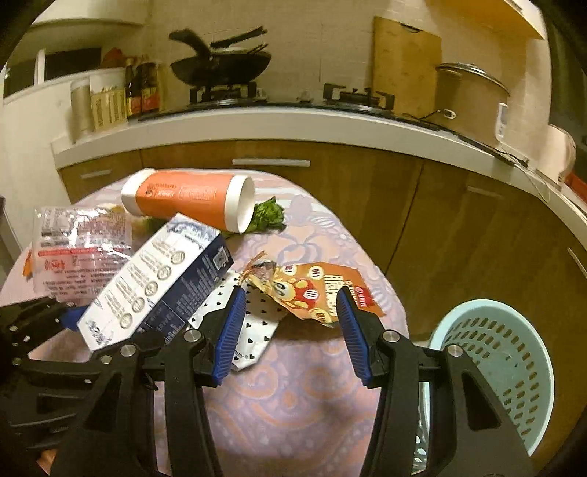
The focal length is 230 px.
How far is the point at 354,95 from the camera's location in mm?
532

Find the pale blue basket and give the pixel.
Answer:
(506,371)

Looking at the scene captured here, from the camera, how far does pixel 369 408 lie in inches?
4.27

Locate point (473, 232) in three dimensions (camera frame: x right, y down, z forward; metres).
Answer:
(0.478, -0.017, 0.457)

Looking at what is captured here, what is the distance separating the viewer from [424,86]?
0.65m

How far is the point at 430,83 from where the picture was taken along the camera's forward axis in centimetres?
63.5

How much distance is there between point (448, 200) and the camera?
1.358 ft

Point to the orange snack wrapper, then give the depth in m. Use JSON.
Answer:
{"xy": [315, 289], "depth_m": 0.170}

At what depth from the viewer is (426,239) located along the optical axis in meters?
0.48

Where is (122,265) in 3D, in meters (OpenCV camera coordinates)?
(-0.148, 0.023, 0.155)

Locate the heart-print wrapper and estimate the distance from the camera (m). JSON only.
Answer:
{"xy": [256, 323], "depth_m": 0.142}

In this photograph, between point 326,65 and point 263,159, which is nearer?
point 263,159

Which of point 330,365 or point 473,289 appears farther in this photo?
point 473,289

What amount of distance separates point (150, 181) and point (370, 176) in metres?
0.37

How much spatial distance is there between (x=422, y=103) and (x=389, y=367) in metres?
1.00

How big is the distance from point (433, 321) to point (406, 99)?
0.88 metres

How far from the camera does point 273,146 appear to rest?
37.9 centimetres

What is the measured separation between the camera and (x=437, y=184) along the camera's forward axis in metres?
0.40

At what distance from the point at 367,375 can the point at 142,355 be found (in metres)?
0.08
